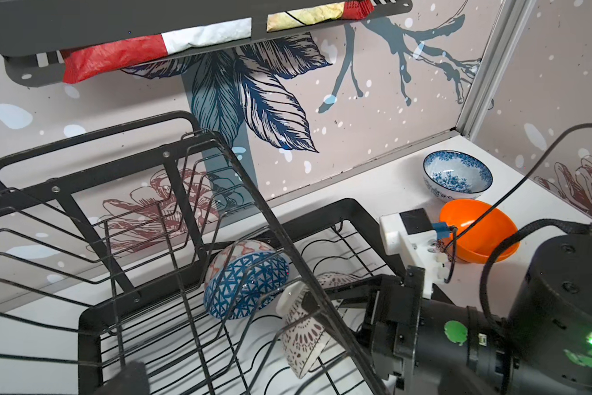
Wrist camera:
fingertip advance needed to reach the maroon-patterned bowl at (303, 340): 5.2 inches.
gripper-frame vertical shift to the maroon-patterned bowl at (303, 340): 5.7 inches down.
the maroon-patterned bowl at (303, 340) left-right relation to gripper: Right.
